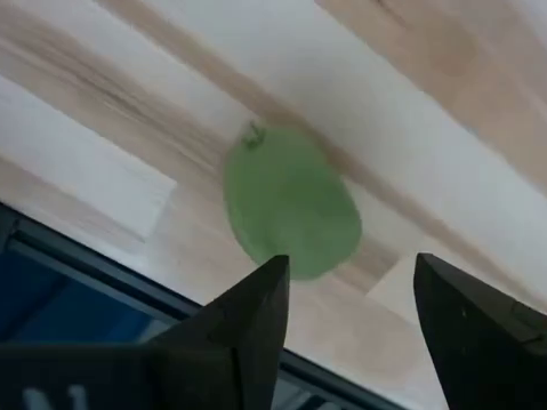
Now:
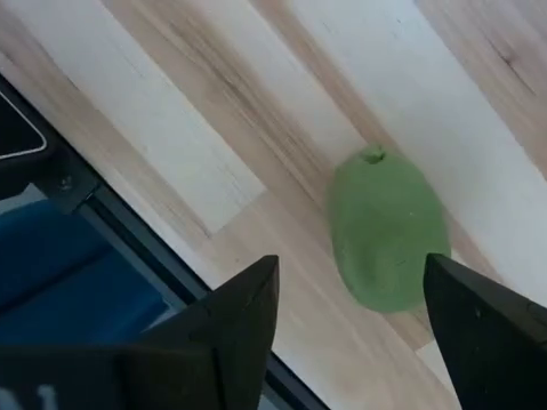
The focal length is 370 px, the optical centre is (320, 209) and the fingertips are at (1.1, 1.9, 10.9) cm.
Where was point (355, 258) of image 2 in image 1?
[260, 238]
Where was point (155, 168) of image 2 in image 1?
[67, 191]
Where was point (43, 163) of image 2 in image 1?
out of view
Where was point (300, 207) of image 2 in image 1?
[216, 191]
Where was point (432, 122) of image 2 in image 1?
[313, 77]
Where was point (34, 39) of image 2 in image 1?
out of view
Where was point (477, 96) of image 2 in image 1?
[353, 39]
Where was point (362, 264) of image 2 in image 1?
[266, 241]
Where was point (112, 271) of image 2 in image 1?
[83, 297]
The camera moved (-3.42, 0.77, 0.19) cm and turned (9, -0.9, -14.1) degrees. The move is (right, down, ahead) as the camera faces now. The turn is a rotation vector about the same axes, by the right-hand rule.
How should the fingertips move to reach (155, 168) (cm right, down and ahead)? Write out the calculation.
Match in image 1: (67, 191)
Lens distortion: small
With the camera's turn undone = (67, 191) rotated by (-9, 0.9, 14.1) degrees = (82, 189)
Shift in x = 82 - 155 = -73 px
Pixels from centre = 82 - 320 = -238 px
Depth = (focal length · move right - pixels from centre · move ahead) / shift = (370 · (-3.42) - (-238) · 0.19) / (-73) = (-1265.4 - (-45.22)) / (-73) = -1220.18 / (-73) = 16.7 cm
Right of the camera = (x - centre x) · depth / focal length = (155 - 320) · 16.7 / 370 = -7.4 cm
Down from the camera = (y - centre y) · depth / focal length = (168 - 209) · 16.7 / 370 = -1.9 cm
From the fingertips = (right, down, depth) - fingertips = (-7.4, -1.9, 16.7) - (1.1, 1.9, 10.9) = (-8.5, -3.8, 5.8) cm
Would closing now pinch that exact spot? no
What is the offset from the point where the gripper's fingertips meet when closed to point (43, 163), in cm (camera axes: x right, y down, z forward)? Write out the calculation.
Match in image 1: out of view, so can't triangulate
Depth by eye ≈ 15.5 cm
Right of the camera = (x - centre x) · depth / focal length = (43 - 320) · 15.5 / 370 = -11.6 cm
Down from the camera = (y - centre y) · depth / focal length = (163 - 209) · 15.5 / 370 = -1.9 cm
From the fingertips = (right, down, depth) - fingertips = (-11.6, -1.9, 15.5) - (1.1, 1.9, 10.9) = (-12.7, -3.8, 4.6) cm
Would closing now pinch that exact spot? no
